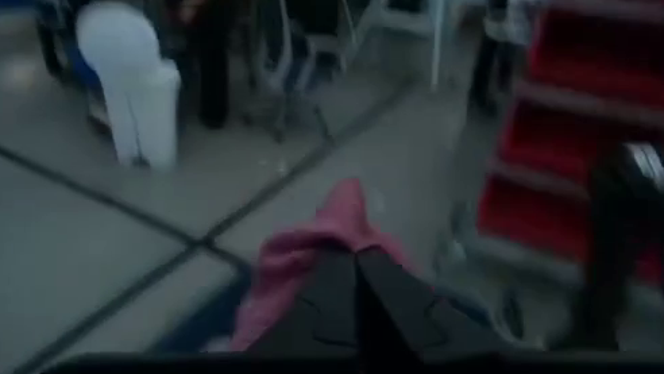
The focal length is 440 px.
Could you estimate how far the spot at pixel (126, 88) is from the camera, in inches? 95.3in
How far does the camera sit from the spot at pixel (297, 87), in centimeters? 325.8cm
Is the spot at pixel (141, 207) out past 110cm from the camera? yes
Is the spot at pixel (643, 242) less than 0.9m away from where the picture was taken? yes
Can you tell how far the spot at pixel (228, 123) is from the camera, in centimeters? 342.3cm
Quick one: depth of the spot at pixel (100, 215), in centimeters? 228.3cm
